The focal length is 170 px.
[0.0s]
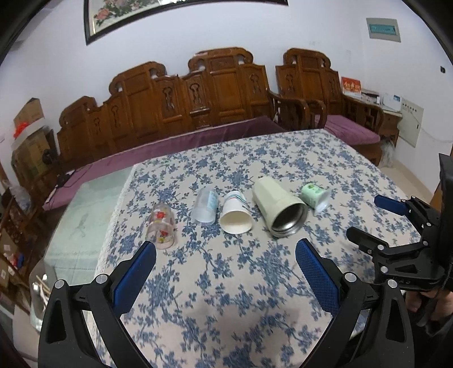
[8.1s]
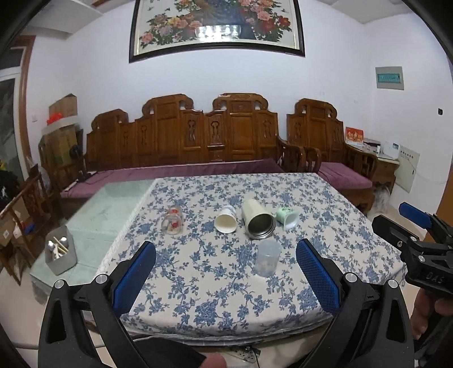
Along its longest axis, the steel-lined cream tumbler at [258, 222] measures 5.0in.
